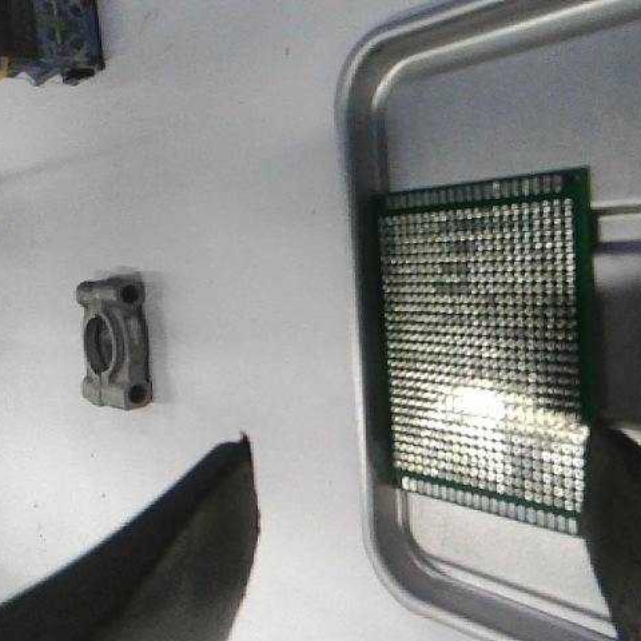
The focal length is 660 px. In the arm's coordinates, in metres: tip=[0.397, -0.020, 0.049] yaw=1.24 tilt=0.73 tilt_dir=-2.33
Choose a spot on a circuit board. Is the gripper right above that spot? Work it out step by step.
Circuit board: at (488, 281)
Going straight down, the gripper lands at: (536, 434)
Offset right in the image ≈ -0.012 m
Offset up in the image ≈ 0.035 m
Image right, in the arm's axes = (cos(yaw), sin(yaw)) = (cos(1.24), sin(1.24)) = (0.325, 0.946)
Image up, in the arm's axes = (-sin(yaw), cos(yaw)) = (-0.946, 0.325)
Move = offset right × image right + offset up × image up = -0.012 × (0.325, 0.946) + 0.035 × (-0.946, 0.325) = (-0.037, 0.000) m
Goal = tip + move = (0.397, -0.020) + (-0.037, 0.000) = (0.360, -0.020) m
Length of the move = √((-0.037)² + 0.000²) = 0.037 m
Lined up (within 0.02 m)? 0.037 ≥ 0.02, so no
